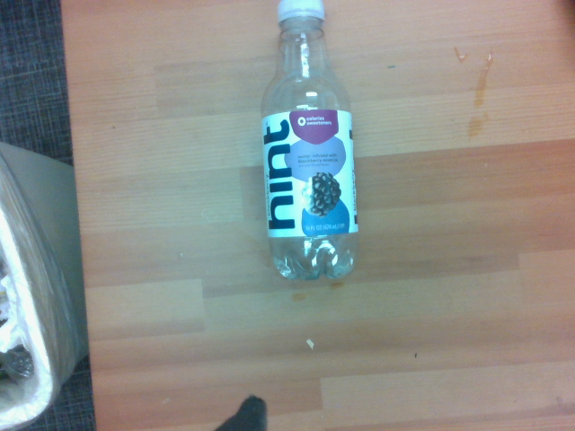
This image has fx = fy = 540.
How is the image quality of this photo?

The photo is evenly lit but a little soft and grainy, so the small print is hard to read.

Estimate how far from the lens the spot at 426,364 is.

15.8 inches

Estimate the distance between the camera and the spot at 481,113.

15.9 inches

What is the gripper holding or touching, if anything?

Nothing that can be seen

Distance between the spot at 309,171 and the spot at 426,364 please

6.7 inches

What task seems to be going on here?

The gripper may be about to pick up an item from the wooden surface, perhaps to throw it away, though the photo alone doesn't make this certain.

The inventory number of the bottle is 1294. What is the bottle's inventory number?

The bottle's inventory number is 1294.

